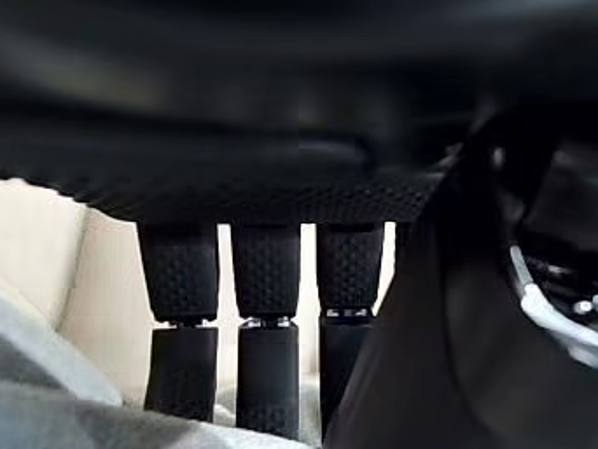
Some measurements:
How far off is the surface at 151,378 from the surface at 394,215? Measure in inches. 3.1 in.
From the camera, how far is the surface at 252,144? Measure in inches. 2.5 in.
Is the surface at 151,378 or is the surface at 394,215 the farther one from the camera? The surface at 151,378.
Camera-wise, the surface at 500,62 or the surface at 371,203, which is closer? The surface at 500,62.
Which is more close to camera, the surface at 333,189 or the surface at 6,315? The surface at 333,189.
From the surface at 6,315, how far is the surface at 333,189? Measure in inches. 3.7 in.
